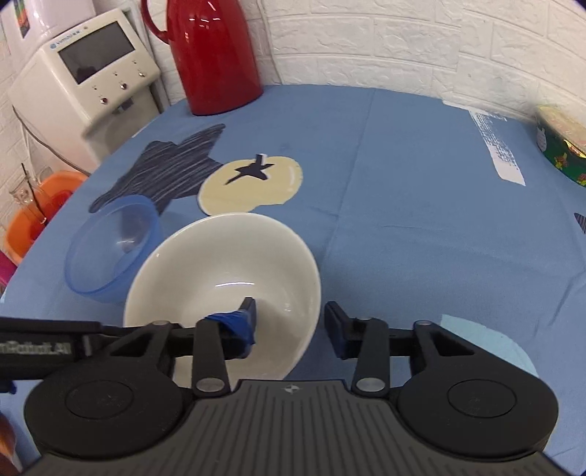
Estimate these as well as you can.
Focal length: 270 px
Is the spot at (217, 249) less than 60mm away from where the picture was taken?
No.
Give me the range from the camera to the spot at (482, 292).
~158mm.
Tell me the distance between the spot at (207, 213) and the spot at (60, 254).
~214mm.
Nearer to camera: the spot at (60, 254), or the spot at (147, 270)?
The spot at (147, 270).
The spot at (207, 213) — depth?
~246mm.
i need the depth for the spot at (106, 71)
~366mm.
For this image, determine the depth of the spot at (151, 136).
~396mm.
Next, the distance between the spot at (106, 71) and the spot at (482, 292).
~653mm.
